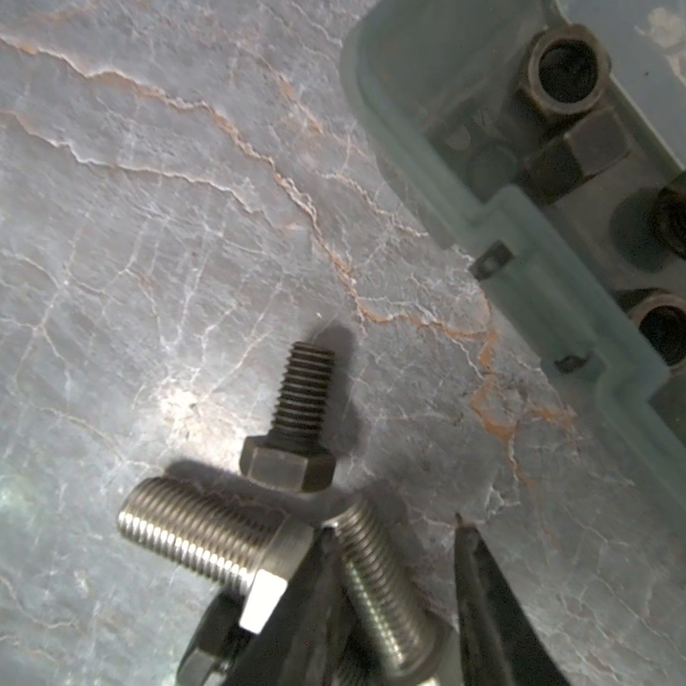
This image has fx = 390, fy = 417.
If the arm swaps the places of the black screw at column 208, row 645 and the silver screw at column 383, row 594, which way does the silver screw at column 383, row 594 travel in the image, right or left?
left
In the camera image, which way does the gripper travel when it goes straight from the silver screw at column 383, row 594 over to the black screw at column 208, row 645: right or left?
left
